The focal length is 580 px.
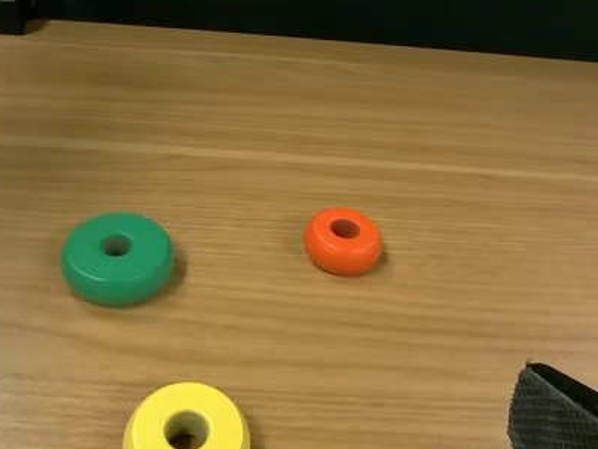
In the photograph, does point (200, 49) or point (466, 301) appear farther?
point (200, 49)

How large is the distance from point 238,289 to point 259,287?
0.038 ft

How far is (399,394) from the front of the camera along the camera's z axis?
27.9 centimetres

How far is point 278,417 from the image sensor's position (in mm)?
260

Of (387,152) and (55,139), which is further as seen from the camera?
(387,152)

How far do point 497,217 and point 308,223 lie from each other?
12.9 centimetres

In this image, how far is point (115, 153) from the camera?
393mm

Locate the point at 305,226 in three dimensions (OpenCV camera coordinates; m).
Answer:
(0.003, 0.001, 0.364)

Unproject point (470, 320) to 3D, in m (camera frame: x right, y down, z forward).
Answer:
(0.090, 0.051, 0.324)

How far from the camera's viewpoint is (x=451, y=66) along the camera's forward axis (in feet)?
1.940

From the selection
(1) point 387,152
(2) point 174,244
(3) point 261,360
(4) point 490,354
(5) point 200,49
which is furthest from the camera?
(5) point 200,49

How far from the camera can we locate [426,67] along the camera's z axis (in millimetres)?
580

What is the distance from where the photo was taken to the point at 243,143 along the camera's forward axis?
427mm

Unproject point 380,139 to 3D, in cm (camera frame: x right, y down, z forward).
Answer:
(6.2, -6.8, 45.9)

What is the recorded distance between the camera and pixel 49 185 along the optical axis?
14.09 inches

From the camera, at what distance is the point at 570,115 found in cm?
53.8

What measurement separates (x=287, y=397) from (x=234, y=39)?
41.4 cm

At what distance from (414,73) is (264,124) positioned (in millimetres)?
192

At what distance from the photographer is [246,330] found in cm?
29.4

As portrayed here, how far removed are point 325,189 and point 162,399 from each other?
0.663 feet

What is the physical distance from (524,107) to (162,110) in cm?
32.2

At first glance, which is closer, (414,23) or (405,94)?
(405,94)

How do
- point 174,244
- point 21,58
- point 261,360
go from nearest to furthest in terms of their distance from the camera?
1. point 261,360
2. point 174,244
3. point 21,58
